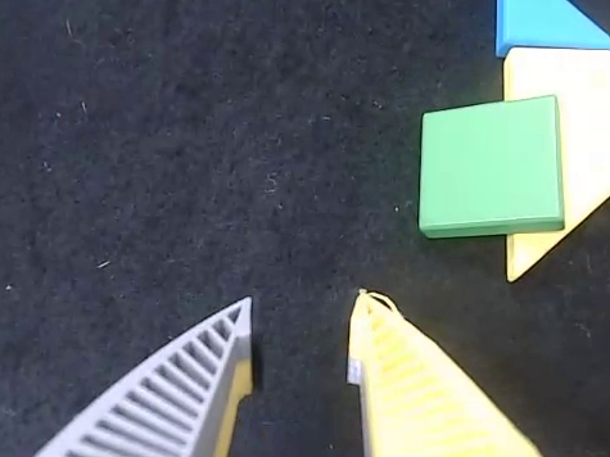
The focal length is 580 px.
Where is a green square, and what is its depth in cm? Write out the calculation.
Position in the image: (493, 168)
Opposite edges: (485, 105), (492, 234)
Size in the image = √((492 − 485)² + (234 − 105)²) = 129 px
Actual size ≈ 3.5 cm
Distance = focal length × actual size / size in the image = 580 × 3.5 / 129 = 15.7 cm
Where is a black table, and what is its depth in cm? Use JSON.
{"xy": [84, 118], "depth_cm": 17.7}
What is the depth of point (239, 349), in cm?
12.0
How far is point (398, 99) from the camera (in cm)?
17.3
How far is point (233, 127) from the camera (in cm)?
17.3
